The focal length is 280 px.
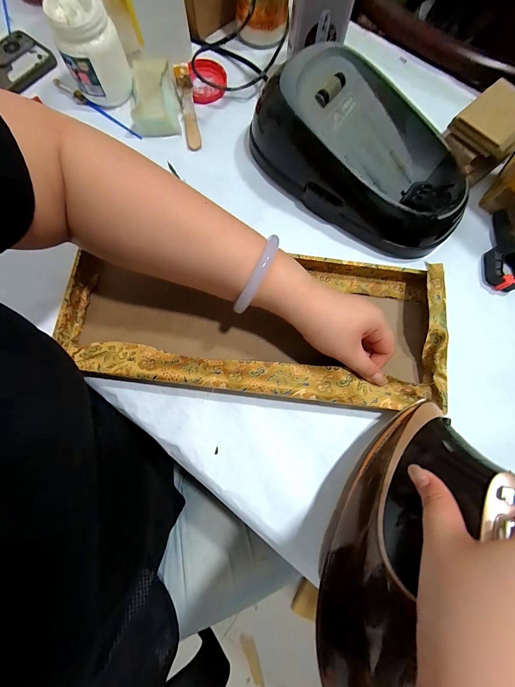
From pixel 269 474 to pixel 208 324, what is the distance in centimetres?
18.6

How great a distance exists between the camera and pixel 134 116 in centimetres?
39.1

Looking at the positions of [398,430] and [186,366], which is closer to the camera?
[398,430]

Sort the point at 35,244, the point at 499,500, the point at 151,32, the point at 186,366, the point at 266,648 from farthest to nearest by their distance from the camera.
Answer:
the point at 266,648 → the point at 151,32 → the point at 186,366 → the point at 35,244 → the point at 499,500

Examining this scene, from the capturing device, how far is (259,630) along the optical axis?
2.798 feet

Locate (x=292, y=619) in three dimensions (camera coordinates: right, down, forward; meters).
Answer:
(0.107, 0.841, 0.850)

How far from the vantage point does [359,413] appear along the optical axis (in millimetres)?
328

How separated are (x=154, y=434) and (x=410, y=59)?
69.4 cm

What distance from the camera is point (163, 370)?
0.990 feet

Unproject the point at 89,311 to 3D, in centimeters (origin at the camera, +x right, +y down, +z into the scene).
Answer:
(-20.4, -3.9, 34.0)

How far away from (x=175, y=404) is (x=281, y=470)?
0.464 ft

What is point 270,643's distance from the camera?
0.844m

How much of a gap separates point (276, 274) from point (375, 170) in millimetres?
228

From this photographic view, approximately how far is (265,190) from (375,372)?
28.4 cm

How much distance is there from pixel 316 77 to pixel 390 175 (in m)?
0.143

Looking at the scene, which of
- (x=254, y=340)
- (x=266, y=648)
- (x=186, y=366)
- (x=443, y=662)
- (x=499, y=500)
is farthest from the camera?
(x=266, y=648)

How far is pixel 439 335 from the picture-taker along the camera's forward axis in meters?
0.312

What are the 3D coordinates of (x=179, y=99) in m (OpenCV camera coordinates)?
(-0.119, -0.372, 0.425)

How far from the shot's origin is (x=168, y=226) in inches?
8.97

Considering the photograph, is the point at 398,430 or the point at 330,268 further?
the point at 330,268

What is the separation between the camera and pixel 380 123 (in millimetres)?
353

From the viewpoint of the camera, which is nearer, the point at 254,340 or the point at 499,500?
the point at 499,500

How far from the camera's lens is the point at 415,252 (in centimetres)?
36.8
